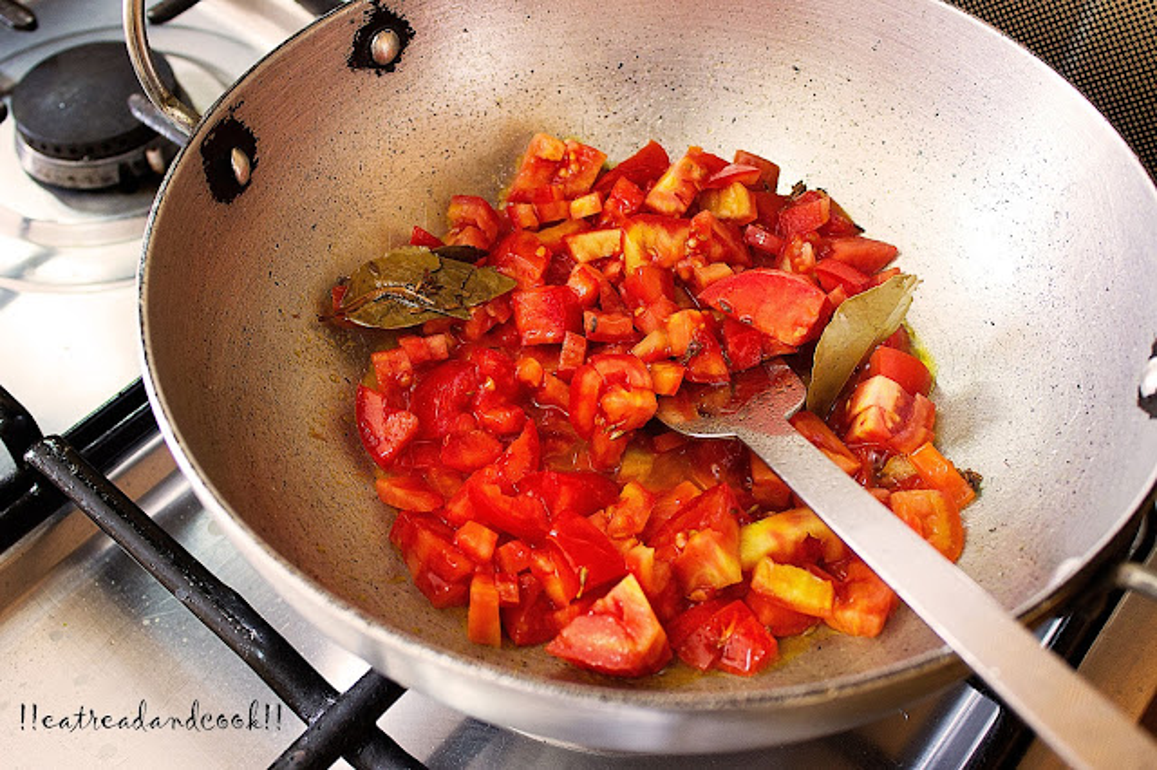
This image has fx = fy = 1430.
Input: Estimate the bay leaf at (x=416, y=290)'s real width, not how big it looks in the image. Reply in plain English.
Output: That'd be about 2.2 centimetres.
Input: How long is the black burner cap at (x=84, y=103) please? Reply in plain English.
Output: 5.4 centimetres.
